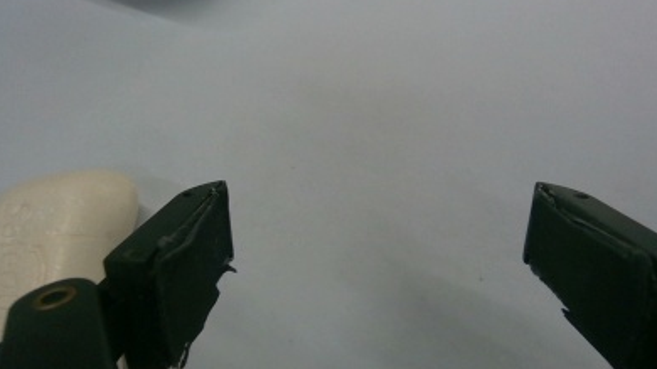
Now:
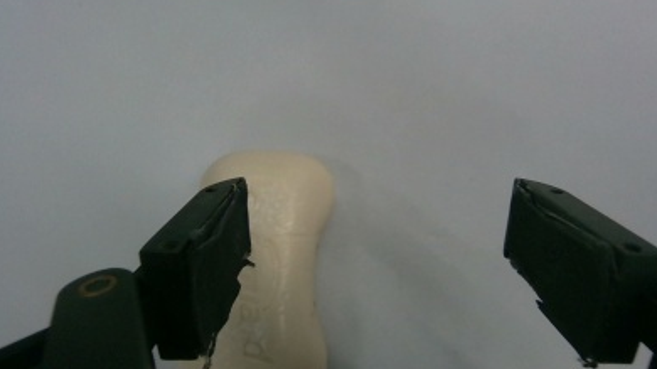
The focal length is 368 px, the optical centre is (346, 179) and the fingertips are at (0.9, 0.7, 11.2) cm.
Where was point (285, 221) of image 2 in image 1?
[58, 224]
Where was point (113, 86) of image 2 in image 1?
out of view
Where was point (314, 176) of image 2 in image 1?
[101, 180]
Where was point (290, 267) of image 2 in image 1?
[62, 268]
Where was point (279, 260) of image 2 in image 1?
[47, 264]
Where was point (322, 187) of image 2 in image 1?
[112, 190]
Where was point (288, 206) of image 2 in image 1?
[64, 210]
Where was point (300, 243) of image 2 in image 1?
[78, 243]
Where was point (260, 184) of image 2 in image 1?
[36, 195]
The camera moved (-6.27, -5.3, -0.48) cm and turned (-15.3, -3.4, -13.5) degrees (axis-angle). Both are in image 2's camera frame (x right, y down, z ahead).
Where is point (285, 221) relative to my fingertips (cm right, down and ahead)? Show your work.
Same point in image 1: (58, 224)
Lens distortion: small
Corrected for the turn = (58, 224) rotated by (15.3, 3.4, 13.5) degrees = (93, 61)
Parallax in x = 93 - 285 = -192 px
Pixels from centre = 93 - 346 = -253 px
Depth = (focal length · move right - pixels from centre · move ahead) / parallax = (368 · (-6.27) - (-253) · (-0.48)) / (-192) = (-2307.36 - 121.44) / (-192) = -2428.8 / (-192) = 12.7 cm
Right of the camera = (x - centre x) · depth / focal length = (285 - 346) · 12.7 / 368 = -2.1 cm
Down from the camera = (y - centre y) · depth / focal length = (221 - 179) · 12.7 / 368 = 1.4 cm
Offset = (right, down, depth) - fingertips = (-2.1, 1.4, 12.7) - (0.9, 0.7, 11.2) = (-3.0, 0.7, 1.5) cm
Between the fingers? maybe
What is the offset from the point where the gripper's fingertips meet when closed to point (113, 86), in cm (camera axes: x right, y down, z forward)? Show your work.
Same point in image 1: out of view, so can't triangulate
Depth by eye ≈ 17.1 cm
Right of the camera = (x - centre x) · depth / focal length = (113 - 346) · 17.1 / 368 = -10.8 cm
Down from the camera = (y - centre y) · depth / focal length = (86 - 179) · 17.1 / 368 = -4.3 cm
Offset = (right, down, depth) - fingertips = (-10.8, -4.3, 17.1) - (0.9, 0.7, 11.2) = (-11.7, -5.0, 5.9) cm
Between the fingers? no
